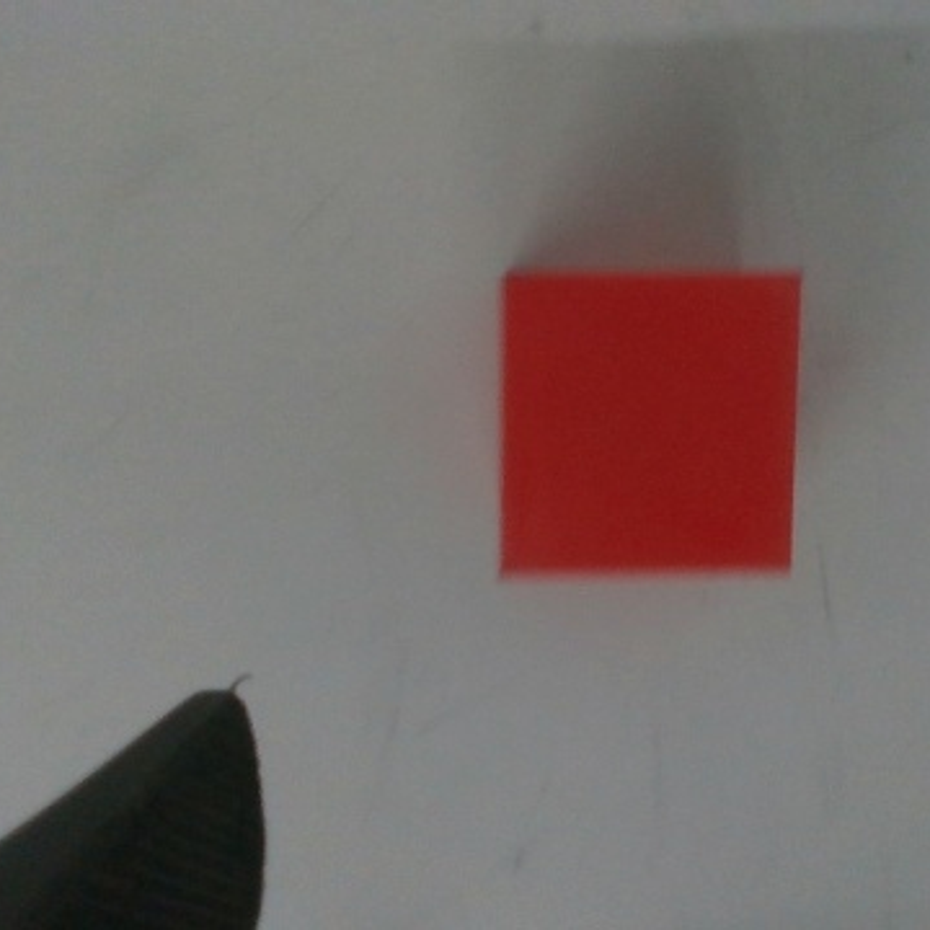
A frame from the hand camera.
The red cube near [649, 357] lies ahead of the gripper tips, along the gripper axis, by 8 cm.
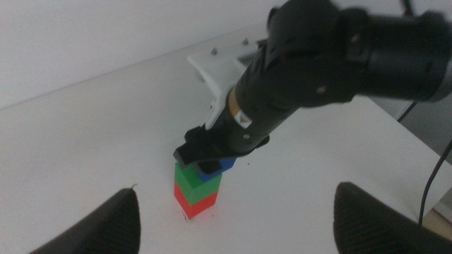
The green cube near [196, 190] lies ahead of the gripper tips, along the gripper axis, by 28 cm.
